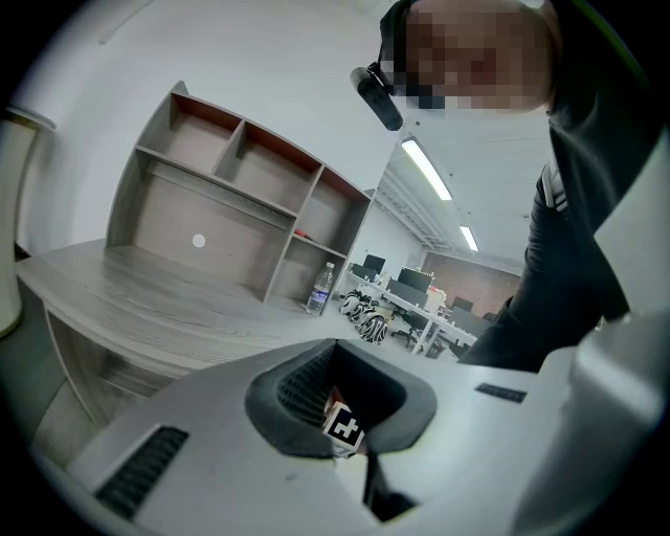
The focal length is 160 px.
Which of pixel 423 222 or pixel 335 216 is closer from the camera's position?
pixel 335 216

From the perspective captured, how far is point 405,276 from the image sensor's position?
2713 mm

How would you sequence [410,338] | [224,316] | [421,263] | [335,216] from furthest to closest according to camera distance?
[421,263] → [410,338] → [335,216] → [224,316]

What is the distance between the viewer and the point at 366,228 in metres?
4.056

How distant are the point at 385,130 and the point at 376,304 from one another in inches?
98.50

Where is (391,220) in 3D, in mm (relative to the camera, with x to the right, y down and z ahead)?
(1658, -1327, 4318)

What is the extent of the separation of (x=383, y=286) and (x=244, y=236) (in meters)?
2.968

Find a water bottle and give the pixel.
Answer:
(320, 291)

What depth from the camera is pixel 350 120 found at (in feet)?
1.998

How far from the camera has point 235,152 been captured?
42.7 centimetres

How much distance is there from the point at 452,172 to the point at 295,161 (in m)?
2.733

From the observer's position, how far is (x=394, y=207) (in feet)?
13.121

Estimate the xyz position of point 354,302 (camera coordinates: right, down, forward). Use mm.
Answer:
(394, 685, 2944)

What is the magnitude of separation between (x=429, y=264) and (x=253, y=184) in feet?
18.559

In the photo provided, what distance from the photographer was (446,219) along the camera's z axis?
328.7 cm

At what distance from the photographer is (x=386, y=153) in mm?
761

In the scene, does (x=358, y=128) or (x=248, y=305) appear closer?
(x=248, y=305)

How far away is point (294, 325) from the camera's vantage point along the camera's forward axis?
19.27 inches
